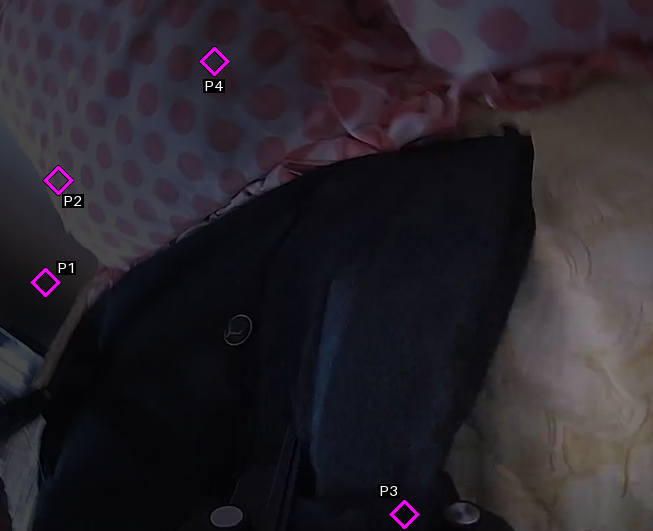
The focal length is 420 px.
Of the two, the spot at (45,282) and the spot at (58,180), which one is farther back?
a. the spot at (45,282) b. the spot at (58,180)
a
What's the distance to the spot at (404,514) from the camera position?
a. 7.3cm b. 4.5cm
a
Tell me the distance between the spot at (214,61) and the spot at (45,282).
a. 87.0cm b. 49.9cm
a
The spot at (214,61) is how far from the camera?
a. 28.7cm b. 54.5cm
a
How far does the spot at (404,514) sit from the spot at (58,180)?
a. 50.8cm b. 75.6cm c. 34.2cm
a
